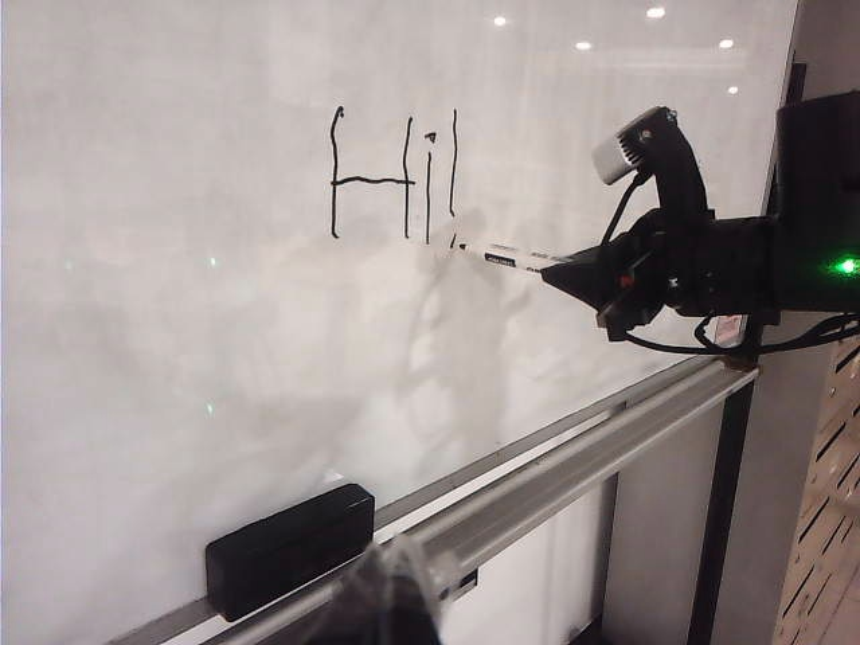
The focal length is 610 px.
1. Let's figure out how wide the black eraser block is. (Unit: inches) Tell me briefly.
Edge to edge, the black eraser block spans 2.2 inches.
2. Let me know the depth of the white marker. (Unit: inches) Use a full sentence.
The white marker has a depth from the camera of 18.8 inches.
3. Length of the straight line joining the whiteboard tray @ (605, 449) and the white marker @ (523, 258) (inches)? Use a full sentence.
The whiteboard tray and the white marker are 13.5 inches apart.
